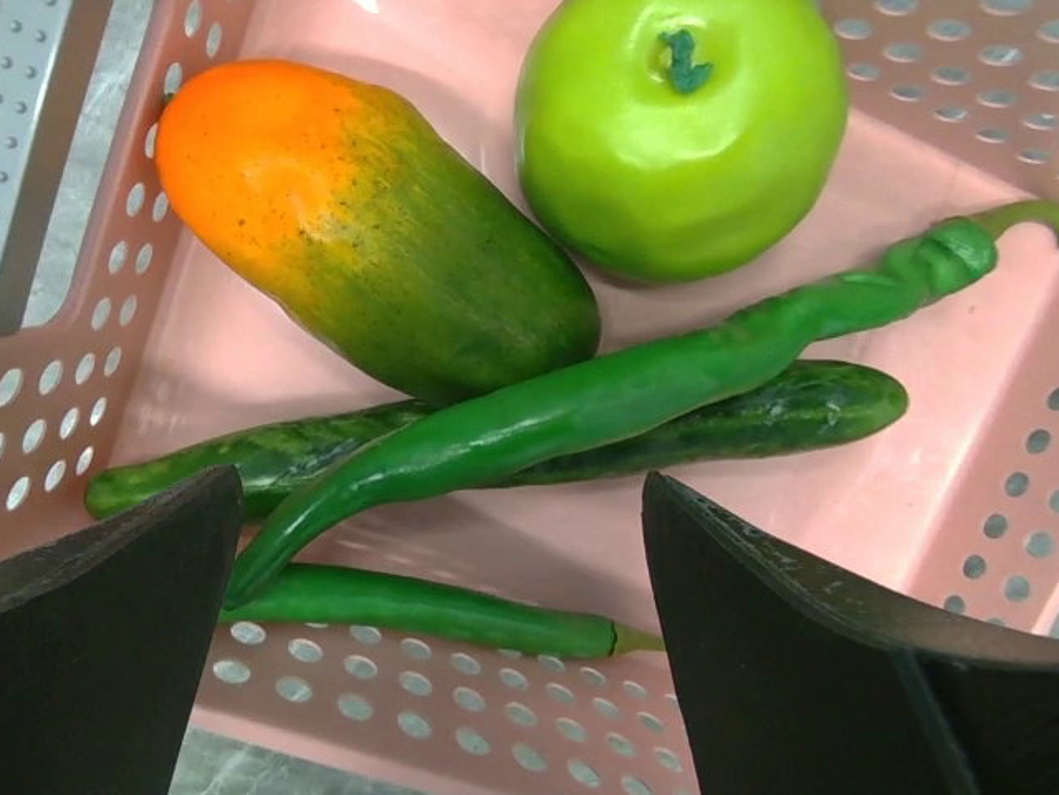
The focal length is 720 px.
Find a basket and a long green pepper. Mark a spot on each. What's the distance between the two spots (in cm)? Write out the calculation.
Basket: pixel (1010, 90), depth ~ 17.7 cm
Long green pepper: pixel (601, 401), depth ~ 16.7 cm
Offset in the image plane ~ 13.0 cm
Depth offset = 17.7 - 16.7 = 1.0 cm
Straight-line distance = sqrt(offset in the image plane**2 + depth offset**2) = sqrt(13.0**2 + 1.0**2) = 13.0 cm
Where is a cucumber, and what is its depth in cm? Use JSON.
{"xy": [829, 401], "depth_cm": 19.9}
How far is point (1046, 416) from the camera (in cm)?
21.6
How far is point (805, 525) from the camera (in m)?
0.241
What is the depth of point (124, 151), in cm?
16.0
